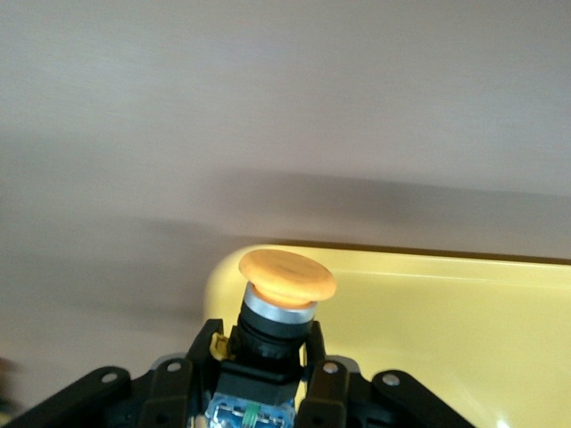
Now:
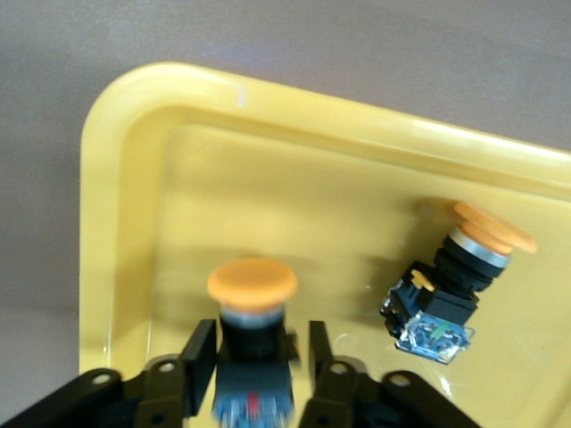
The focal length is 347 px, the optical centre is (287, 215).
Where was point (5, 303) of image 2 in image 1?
hidden
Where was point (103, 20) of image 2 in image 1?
[219, 211]
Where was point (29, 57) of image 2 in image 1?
[175, 237]
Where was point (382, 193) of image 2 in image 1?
[409, 293]
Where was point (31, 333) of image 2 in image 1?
hidden
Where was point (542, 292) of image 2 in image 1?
[549, 351]
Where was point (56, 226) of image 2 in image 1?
[188, 338]
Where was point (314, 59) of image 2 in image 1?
[352, 215]
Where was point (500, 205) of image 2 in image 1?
[499, 291]
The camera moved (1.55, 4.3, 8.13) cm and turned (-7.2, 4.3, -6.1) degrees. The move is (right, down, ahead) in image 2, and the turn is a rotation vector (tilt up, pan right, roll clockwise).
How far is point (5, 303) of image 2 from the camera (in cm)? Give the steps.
Same point in image 1: hidden, so can't triangulate
Estimated depth ≈ 17.8 cm
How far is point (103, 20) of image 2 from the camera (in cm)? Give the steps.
Same point in image 1: (219, 211)
Lens distortion: small
Without the rotation = (219, 211) rotated by (7.2, -4.3, 6.1) degrees = (194, 158)
Parallax in y = 158 - 20 = 138 px
Pixels from centre = 158 - 215 = -57 px
Depth = (focal length * move down - pixels from centre * move ahead) / parallax = (347 * 4.3 - (-57) * 8.13) / 138 = (1492.1 - (-463.41)) / 138 = 1955.51 / 138 = 14.2 cm
